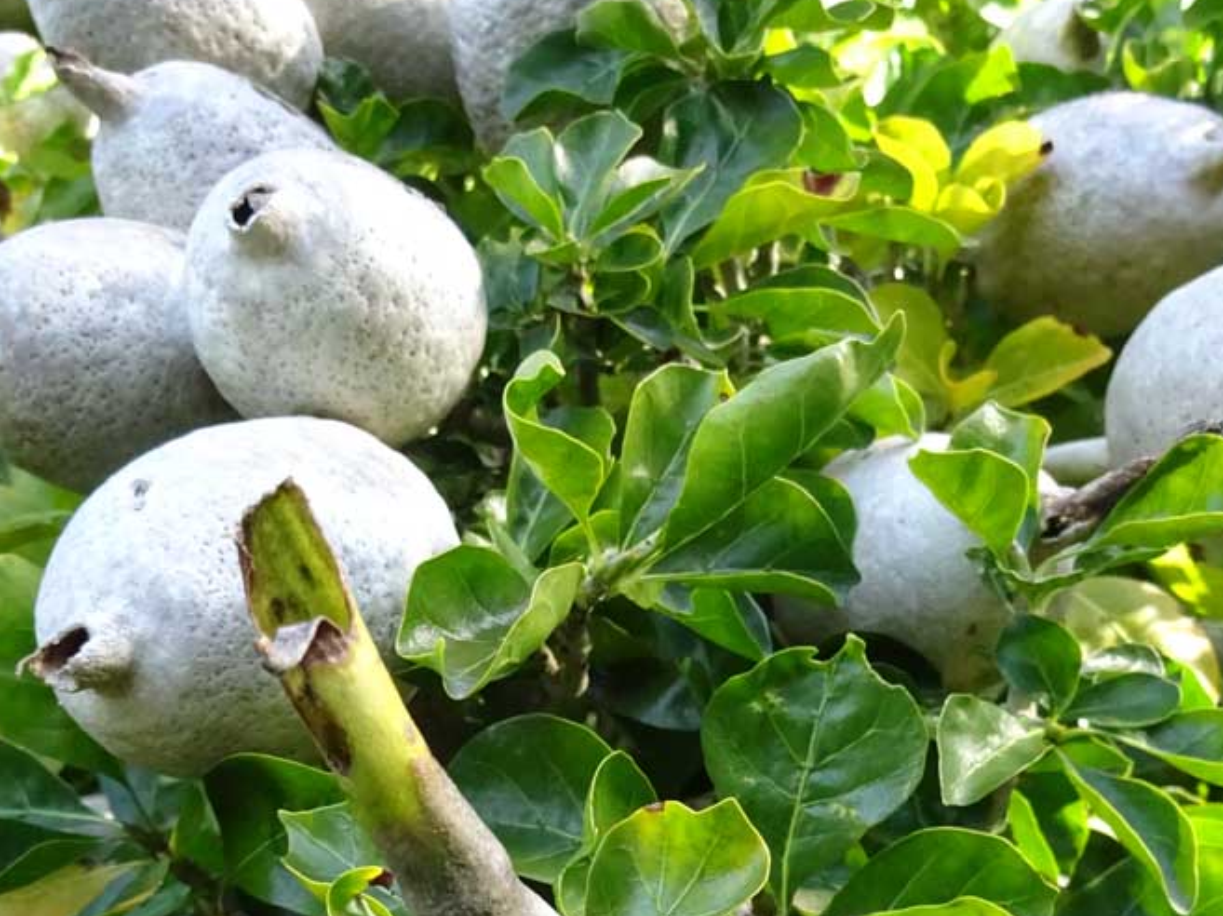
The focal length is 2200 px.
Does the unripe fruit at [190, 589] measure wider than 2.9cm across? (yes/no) yes
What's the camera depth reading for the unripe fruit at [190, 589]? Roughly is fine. Looks like 39cm.
